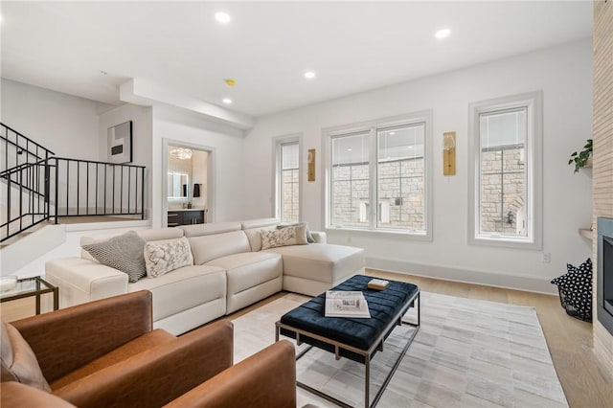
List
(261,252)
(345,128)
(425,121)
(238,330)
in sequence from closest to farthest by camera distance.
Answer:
(238,330) < (261,252) < (425,121) < (345,128)

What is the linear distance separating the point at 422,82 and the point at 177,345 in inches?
180

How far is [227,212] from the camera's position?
6246 mm

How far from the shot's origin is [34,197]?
4.67 m

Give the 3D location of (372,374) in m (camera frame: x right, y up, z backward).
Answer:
(0.43, -1.12, -1.85)

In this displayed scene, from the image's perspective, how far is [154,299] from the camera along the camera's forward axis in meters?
2.19

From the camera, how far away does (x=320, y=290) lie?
3.18 m

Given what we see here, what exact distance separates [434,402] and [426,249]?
2.88m

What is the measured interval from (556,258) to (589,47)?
2.47 m

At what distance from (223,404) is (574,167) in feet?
14.1

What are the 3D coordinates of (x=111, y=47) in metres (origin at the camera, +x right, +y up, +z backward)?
(-2.40, 1.92, -3.46)

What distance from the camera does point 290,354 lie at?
1.09m

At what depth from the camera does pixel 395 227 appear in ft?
15.3

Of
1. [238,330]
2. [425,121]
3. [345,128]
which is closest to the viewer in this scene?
[238,330]

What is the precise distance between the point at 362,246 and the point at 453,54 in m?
3.08

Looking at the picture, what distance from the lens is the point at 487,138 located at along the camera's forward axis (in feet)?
12.9

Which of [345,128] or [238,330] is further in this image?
[345,128]

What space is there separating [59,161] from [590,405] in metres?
7.89

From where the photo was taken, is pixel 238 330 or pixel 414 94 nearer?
pixel 238 330

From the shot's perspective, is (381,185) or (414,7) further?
(381,185)

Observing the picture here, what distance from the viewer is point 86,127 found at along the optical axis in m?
6.00

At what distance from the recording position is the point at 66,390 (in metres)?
0.87

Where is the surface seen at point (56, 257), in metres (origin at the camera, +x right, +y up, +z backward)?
(-3.50, -0.75, -3.95)
